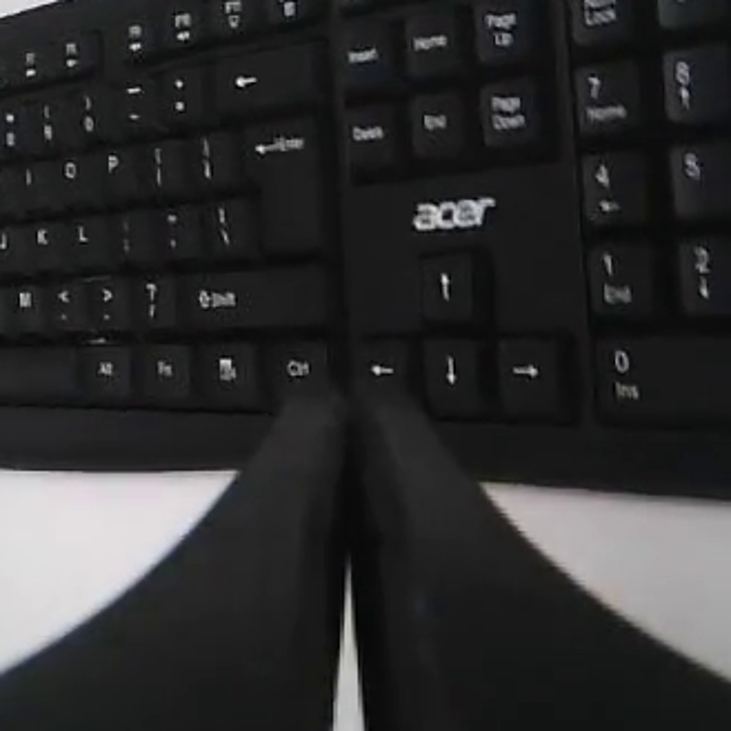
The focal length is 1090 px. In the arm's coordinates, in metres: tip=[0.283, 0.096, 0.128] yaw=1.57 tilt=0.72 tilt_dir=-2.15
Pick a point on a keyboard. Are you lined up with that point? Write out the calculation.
Keyboard: at (603, 145)
Going straight down, the gripper lands at: (697, 396)
Offset right in the image ≈ -0.022 m
Offset up in the image ≈ 0.051 m
Image right, in the arm's axes = (cos(yaw), sin(yaw)) = (cos(1.57), sin(1.57)) = (0.001, 1.000)
Image up, in the arm's axes = (-sin(yaw), cos(yaw)) = (-1.000, 0.001)
Move = offset right × image right + offset up × image up = -0.022 × (0.001, 1.000) + 0.051 × (-1.000, 0.001) = (-0.051, -0.022) m
New position = tip + move = (0.283, 0.096) + (-0.051, -0.022) = (0.232, 0.074) m
Distance to move = √((-0.051)² + (-0.022)²) = 0.056 m
Lined up (within 0.02 m)? 0.056 ≥ 0.02, so no
